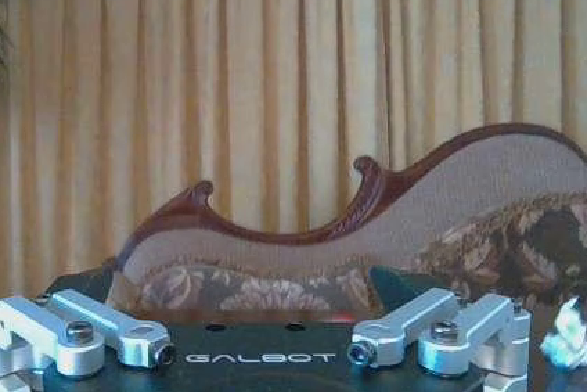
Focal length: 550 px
[request] width of the white scrap at column 568, row 337 (mm)? Number only.
[reply] 42
[request] Say the depth of the white scrap at column 568, row 337. (Unit: mm) Number only.
[reply] 502
